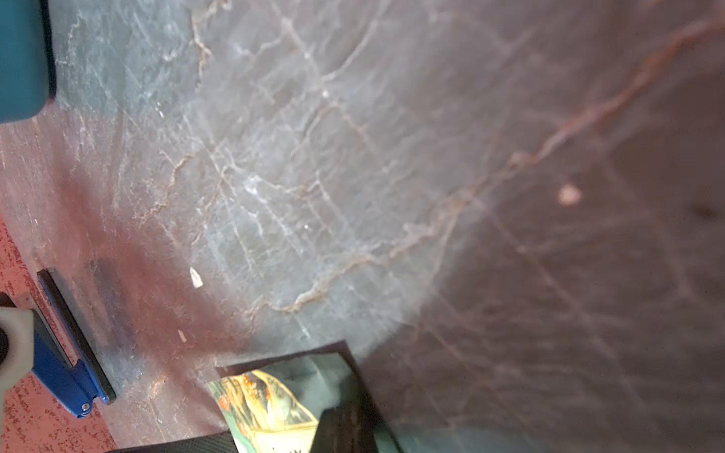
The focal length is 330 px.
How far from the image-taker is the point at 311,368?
0.324ft

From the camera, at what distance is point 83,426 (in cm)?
48.7

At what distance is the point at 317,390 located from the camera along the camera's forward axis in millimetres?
99

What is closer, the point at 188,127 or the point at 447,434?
the point at 447,434

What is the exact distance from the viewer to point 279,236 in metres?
0.089

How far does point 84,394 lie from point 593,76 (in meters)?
0.450

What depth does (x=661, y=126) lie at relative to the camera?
42 mm

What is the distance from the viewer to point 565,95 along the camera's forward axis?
4.6cm

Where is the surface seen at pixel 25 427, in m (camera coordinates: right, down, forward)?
(-0.490, 0.273, 0.442)

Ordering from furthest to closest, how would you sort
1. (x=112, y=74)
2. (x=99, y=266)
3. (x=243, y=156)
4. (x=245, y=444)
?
(x=99, y=266)
(x=245, y=444)
(x=112, y=74)
(x=243, y=156)

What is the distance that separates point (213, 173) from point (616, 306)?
0.323 ft

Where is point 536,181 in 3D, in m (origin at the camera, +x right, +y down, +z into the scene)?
(0.025, -0.006, 0.051)

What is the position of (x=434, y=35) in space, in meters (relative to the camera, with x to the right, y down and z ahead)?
(0.011, -0.027, 0.053)

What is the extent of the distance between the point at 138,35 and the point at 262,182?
62mm

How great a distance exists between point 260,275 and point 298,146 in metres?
0.043

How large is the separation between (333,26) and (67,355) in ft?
1.502

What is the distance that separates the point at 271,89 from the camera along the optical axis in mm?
75

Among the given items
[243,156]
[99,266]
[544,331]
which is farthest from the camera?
[99,266]

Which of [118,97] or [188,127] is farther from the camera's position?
[118,97]

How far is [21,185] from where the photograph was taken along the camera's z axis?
28.3 centimetres

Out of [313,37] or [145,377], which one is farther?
[145,377]

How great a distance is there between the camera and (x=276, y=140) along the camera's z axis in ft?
0.259

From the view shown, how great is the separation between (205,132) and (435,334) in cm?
8.0
